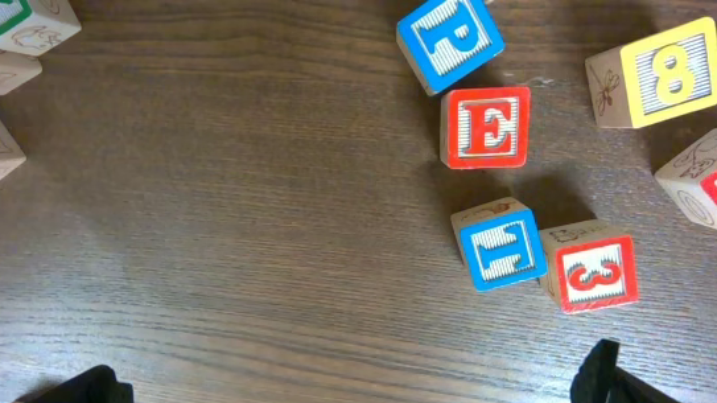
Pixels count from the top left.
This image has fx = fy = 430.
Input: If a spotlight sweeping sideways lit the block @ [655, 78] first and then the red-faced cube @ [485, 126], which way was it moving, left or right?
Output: left
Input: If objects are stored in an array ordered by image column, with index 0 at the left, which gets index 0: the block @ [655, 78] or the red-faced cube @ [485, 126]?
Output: the red-faced cube
